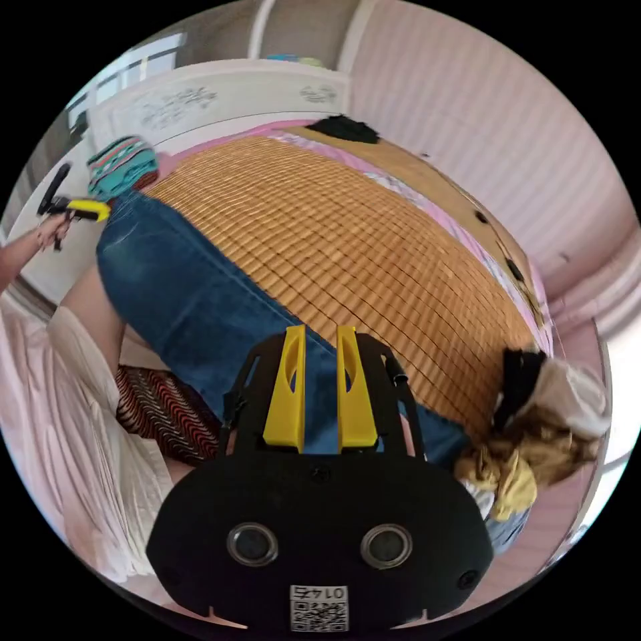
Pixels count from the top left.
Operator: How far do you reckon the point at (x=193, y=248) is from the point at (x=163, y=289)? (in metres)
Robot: Approximately 0.117 m
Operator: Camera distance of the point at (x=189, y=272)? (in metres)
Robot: Approximately 0.319 m
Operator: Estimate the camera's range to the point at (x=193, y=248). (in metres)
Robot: Approximately 0.343 m
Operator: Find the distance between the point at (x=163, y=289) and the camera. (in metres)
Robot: Approximately 0.294 m
